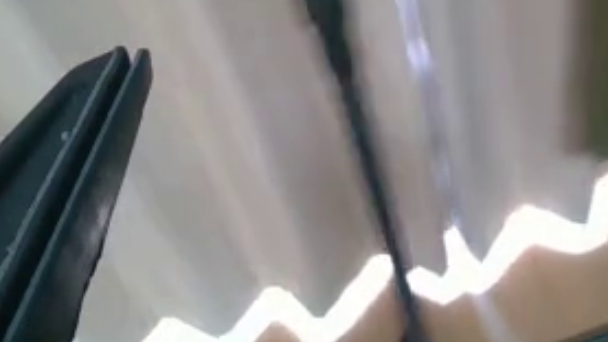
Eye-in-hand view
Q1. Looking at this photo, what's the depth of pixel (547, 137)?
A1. About 999 mm

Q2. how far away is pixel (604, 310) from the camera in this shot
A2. About 1073 mm

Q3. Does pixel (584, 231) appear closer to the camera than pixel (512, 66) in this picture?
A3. No

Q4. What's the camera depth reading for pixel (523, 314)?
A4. About 1104 mm

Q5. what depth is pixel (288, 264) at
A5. About 1091 mm

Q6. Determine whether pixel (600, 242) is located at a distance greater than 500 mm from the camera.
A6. Yes

